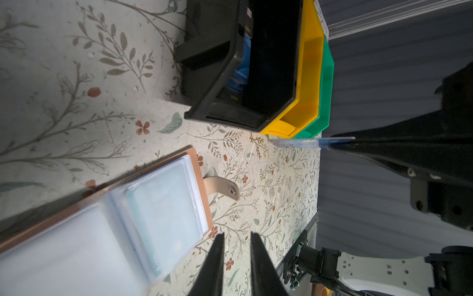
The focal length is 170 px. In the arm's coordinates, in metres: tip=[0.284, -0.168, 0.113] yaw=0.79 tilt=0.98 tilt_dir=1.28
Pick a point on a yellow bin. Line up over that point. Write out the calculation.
Yellow bin: pixel (299, 114)
Going straight down, the gripper lands at: (159, 204)
Offset right in the picture ≈ 0.254 m
Offset up in the picture ≈ 0.094 m
Picture right, in the arm's axes = (cos(yaw), sin(yaw)) = (cos(0.79), sin(0.79)) = (0.704, 0.710)
Picture up, in the arm's axes = (-sin(yaw), cos(yaw)) = (-0.710, 0.704)
Move = offset right × picture right + offset up × picture up = 0.254 × (0.704, 0.710) + 0.094 × (-0.710, 0.704) = (0.112, 0.247) m
Goal = tip + move = (0.284, -0.168) + (0.112, 0.247) = (0.396, 0.079) m
Length of the move = √(0.112² + 0.247²) = 0.271 m
Lined up before the move (within 0.02 m)? 0.271 ≥ 0.02, so no
